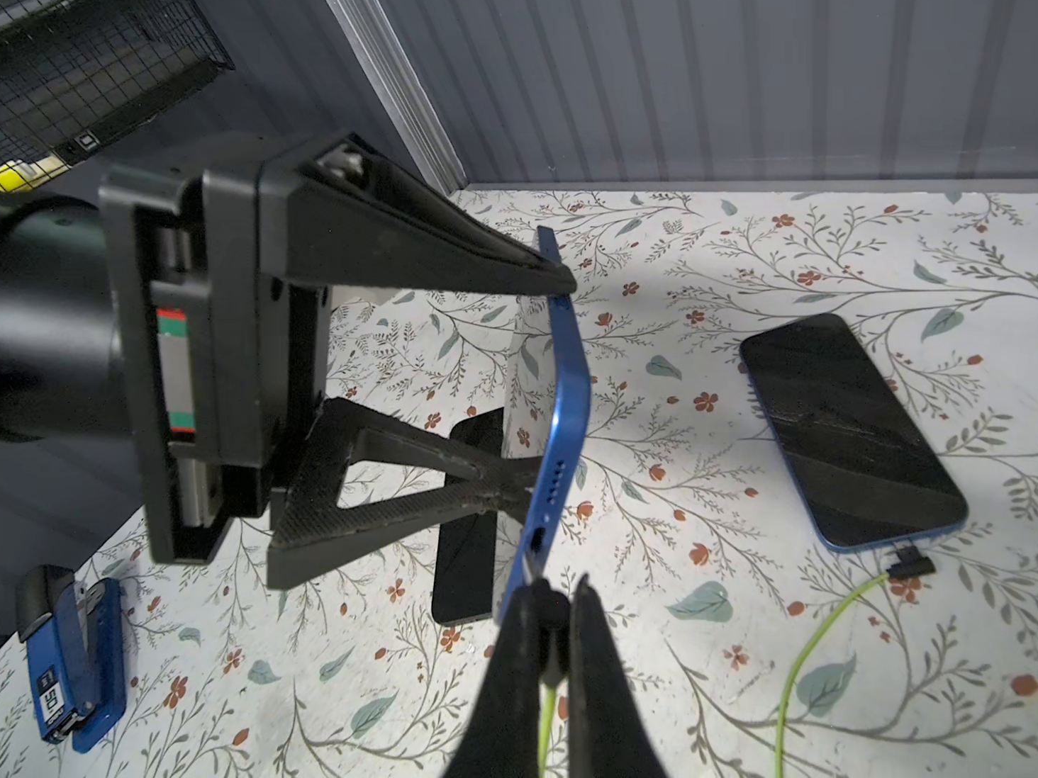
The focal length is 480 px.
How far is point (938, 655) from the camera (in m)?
0.211
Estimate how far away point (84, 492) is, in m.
0.506
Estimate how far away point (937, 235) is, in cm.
35.9
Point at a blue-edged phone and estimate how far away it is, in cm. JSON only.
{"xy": [876, 487], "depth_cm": 25.7}
